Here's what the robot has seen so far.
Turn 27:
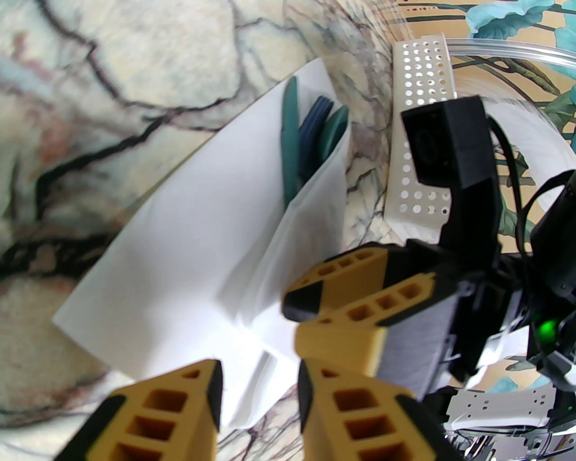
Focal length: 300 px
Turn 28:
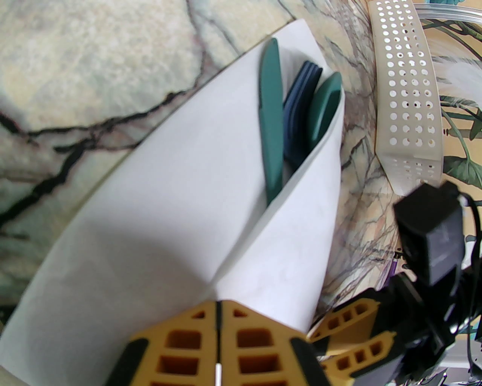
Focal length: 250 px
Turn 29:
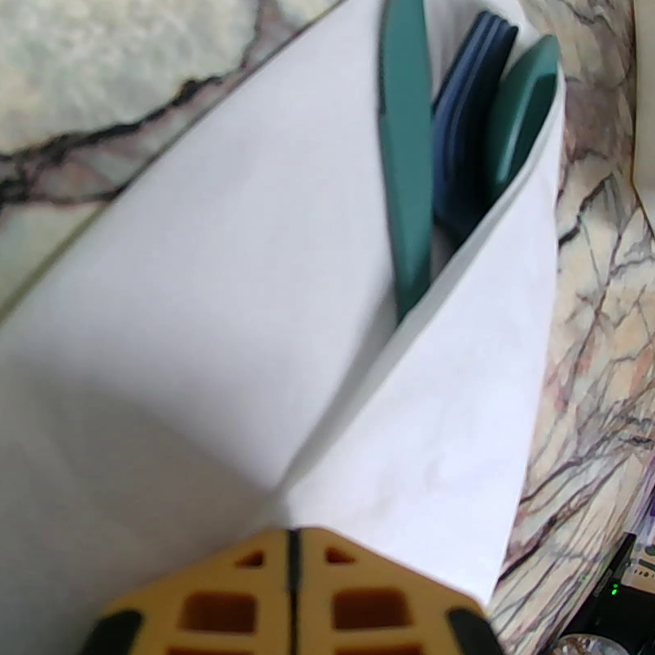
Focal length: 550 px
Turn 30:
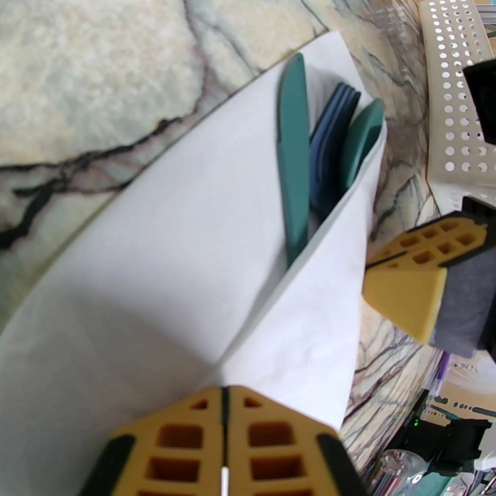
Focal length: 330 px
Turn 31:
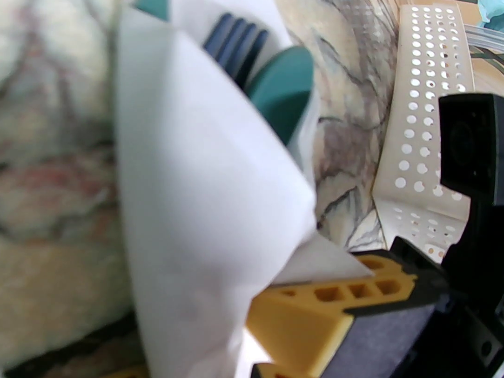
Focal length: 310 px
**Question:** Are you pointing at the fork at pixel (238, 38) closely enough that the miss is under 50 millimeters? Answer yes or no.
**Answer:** No

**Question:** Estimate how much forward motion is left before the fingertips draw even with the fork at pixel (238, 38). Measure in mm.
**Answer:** 27

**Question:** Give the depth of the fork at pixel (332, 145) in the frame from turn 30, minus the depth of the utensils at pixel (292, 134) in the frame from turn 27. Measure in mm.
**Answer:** -45

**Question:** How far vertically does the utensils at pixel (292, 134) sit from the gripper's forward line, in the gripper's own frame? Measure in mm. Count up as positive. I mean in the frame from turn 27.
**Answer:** +53

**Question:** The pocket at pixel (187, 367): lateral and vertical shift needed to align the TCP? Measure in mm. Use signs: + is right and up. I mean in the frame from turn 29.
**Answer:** -10, +37

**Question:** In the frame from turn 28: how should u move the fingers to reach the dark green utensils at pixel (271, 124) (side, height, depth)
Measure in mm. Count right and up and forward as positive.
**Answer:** +28, +60, +37

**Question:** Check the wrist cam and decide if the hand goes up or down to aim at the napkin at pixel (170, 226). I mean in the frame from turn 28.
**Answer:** up

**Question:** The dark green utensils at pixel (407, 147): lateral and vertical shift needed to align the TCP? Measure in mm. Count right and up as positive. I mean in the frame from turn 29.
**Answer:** +28, +60

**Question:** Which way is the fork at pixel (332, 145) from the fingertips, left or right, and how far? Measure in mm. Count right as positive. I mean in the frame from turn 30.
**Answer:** +46

